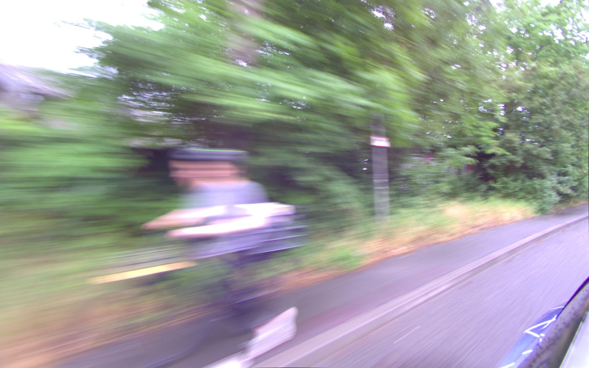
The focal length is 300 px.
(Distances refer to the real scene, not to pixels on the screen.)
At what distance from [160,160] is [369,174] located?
5.45 m

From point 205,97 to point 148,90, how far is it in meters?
1.40

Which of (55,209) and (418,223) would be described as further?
(418,223)

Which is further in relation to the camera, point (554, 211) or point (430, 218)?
point (554, 211)

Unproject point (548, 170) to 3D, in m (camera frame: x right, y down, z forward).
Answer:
(11.02, -0.43, 13.00)

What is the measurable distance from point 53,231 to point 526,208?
14.3 m

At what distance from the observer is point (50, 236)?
408 cm

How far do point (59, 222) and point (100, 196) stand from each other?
0.58m

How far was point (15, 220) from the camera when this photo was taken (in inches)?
149

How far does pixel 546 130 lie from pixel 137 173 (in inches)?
619

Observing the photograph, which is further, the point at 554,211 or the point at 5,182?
the point at 554,211

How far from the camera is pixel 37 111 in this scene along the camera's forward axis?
5718mm

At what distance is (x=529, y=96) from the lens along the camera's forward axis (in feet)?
48.4

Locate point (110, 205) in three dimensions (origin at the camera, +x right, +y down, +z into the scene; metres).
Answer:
(-2.47, 0.33, 4.18)

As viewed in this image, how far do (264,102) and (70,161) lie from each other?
2.13m

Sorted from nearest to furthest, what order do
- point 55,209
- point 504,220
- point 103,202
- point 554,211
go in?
point 55,209, point 103,202, point 504,220, point 554,211

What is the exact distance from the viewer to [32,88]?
14.7 ft

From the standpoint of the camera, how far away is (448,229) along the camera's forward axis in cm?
745

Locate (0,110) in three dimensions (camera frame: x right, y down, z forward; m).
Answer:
(-7.61, -1.76, 8.00)

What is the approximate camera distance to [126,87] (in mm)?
3903

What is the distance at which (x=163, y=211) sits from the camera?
4319mm

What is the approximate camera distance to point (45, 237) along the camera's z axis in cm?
400

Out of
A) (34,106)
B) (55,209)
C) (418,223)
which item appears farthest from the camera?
(418,223)
